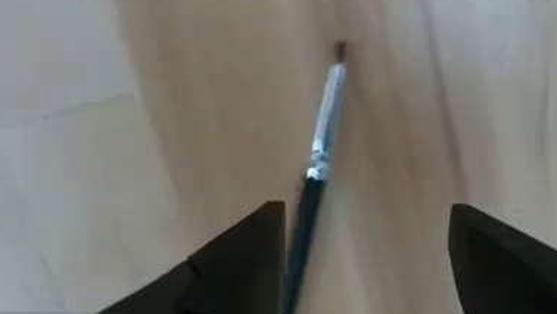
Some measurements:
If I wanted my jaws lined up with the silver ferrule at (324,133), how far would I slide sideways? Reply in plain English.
Laterally, the silver ferrule at (324,133) lies away from the gripper tips by 1.0 cm left.

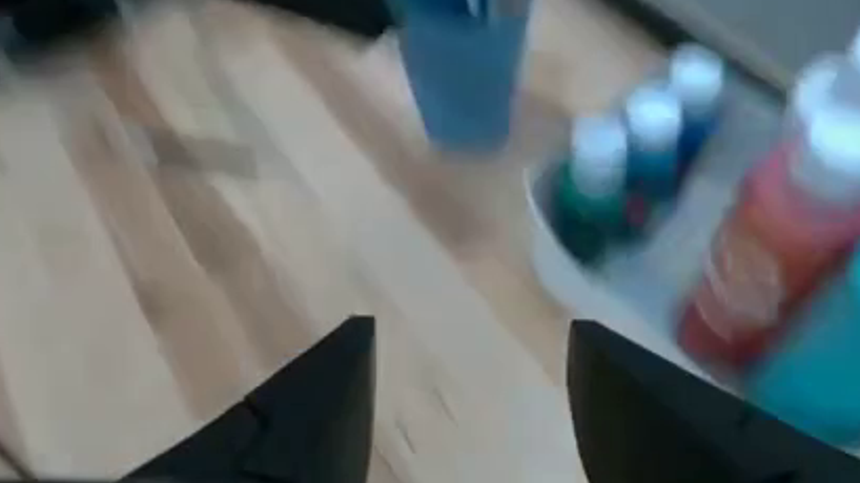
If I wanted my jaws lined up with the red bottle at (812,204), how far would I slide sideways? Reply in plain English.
Laterally, the red bottle at (812,204) lies away from the gripper tips by 13.7 cm right.

